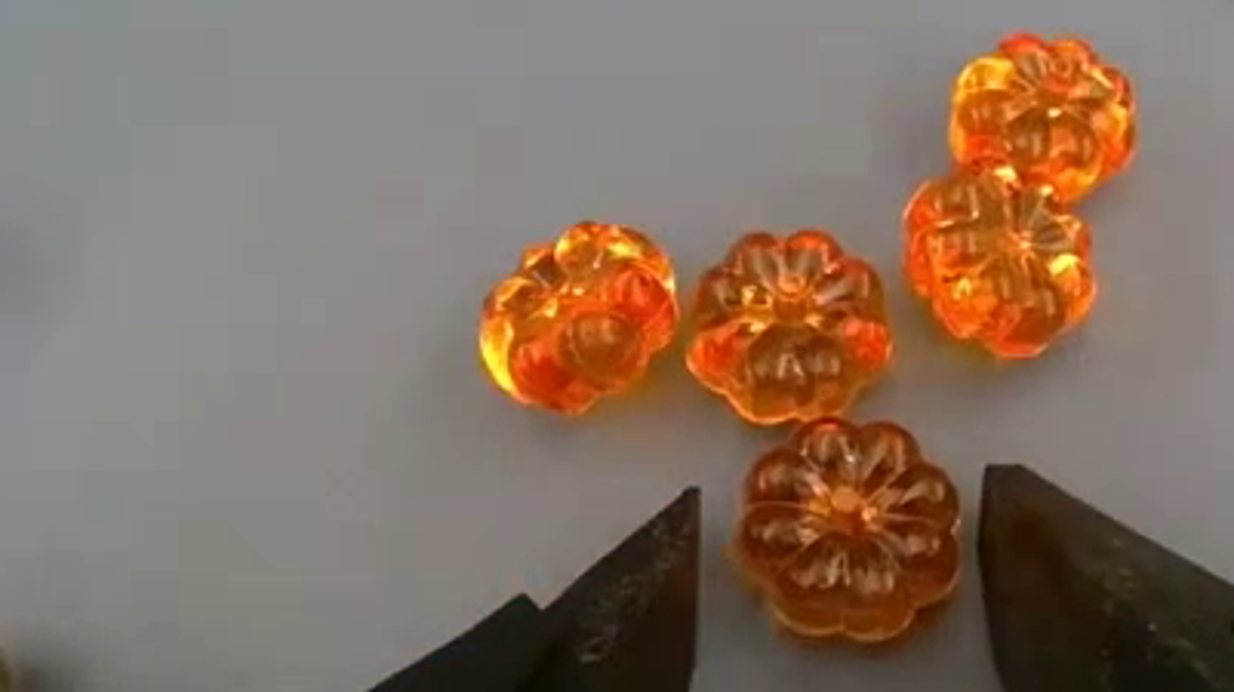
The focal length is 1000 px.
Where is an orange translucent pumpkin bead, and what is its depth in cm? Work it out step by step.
Pixel: (580, 315)
Edges: (505, 391), (653, 243)
Size in pixels = √((653 − 505)² + (391 − 243)²) = 209 px
Physical size ≈ 2.5 cm
Distance from the camera = focal length × physical size / size in pixels = 1000 × 2.5 / 209 = 12.0 cm
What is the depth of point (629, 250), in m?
0.119
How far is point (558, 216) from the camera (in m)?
0.137
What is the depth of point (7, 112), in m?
0.148
